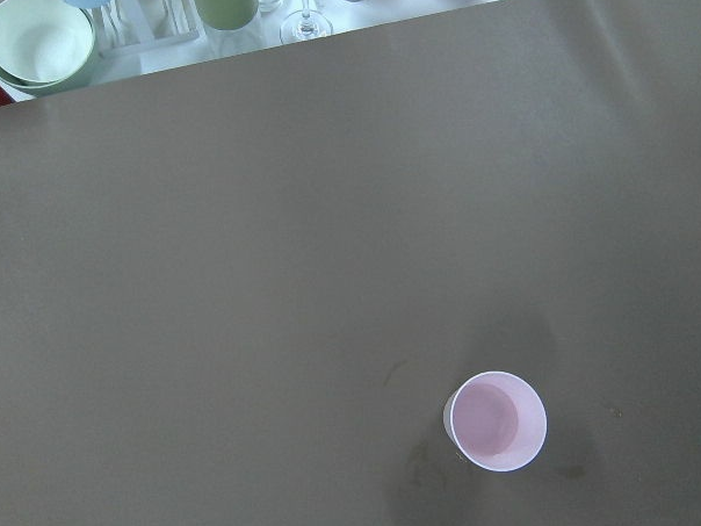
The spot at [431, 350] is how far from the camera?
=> Around 523 millimetres.
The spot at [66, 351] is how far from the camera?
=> Around 514 millimetres.
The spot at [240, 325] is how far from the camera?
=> Around 525 millimetres.
